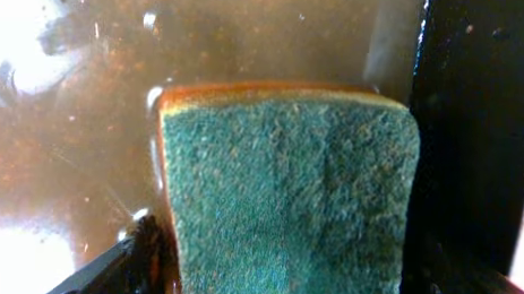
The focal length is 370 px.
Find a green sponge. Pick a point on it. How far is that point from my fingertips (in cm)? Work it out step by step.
Where the fingertips would meet: at (286, 242), depth: about 9.5 cm
Green sponge: at (292, 156), depth: about 8.1 cm
Ahead = object depth - fingertip depth = 8.1 - 9.5 = -1.4 cm
Right of the fingertips: about 0.2 cm
Down from the fingertips: about -2.4 cm
Straight-line distance = sqrt(ahead^2 + right^2 + down^2) = sqrt((-1.4)^2 + 0.2^2 + (-2.4)^2) = 2.8 cm
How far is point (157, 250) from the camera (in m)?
0.09
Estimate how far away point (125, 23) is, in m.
0.09
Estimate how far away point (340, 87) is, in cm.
10.4
